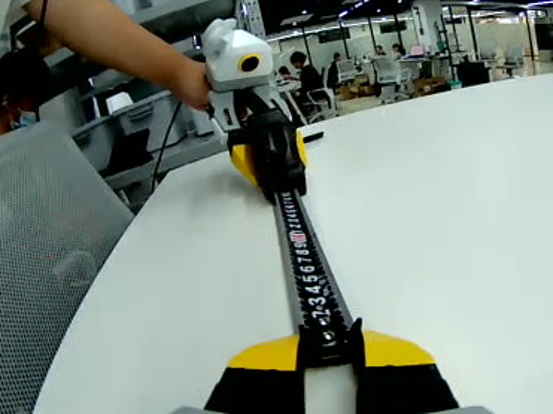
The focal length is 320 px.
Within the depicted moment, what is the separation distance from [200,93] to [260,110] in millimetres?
95

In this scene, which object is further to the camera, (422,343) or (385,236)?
(385,236)

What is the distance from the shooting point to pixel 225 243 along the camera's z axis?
25.7 cm

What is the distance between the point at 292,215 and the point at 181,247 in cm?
10.9

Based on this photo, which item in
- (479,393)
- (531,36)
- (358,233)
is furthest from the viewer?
(531,36)

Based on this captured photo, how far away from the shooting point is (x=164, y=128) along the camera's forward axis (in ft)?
4.075

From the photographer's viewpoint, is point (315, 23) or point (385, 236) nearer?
point (385, 236)

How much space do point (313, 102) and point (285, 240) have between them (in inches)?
171.85

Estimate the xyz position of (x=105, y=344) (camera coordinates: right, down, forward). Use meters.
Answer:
(-0.116, 0.090, 0.171)

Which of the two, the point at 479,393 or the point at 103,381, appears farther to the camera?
the point at 103,381

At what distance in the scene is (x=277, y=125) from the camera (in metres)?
0.302

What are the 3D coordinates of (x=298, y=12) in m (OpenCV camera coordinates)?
(0.280, -3.531, 4.965)

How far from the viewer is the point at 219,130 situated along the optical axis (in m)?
0.351

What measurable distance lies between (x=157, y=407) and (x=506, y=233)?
214 millimetres

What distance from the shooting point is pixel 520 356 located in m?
0.085

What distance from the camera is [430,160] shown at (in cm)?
29.2

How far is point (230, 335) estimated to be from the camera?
157 millimetres

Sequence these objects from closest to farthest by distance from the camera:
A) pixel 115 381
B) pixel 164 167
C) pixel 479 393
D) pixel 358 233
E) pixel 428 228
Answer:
pixel 479 393 < pixel 115 381 < pixel 428 228 < pixel 358 233 < pixel 164 167

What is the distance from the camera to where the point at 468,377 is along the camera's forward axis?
9.0cm

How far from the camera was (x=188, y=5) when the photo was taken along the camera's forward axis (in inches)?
35.37

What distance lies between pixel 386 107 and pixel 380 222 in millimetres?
493

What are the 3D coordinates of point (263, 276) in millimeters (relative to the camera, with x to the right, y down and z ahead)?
(-9, 44, 200)

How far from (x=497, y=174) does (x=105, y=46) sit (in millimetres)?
466
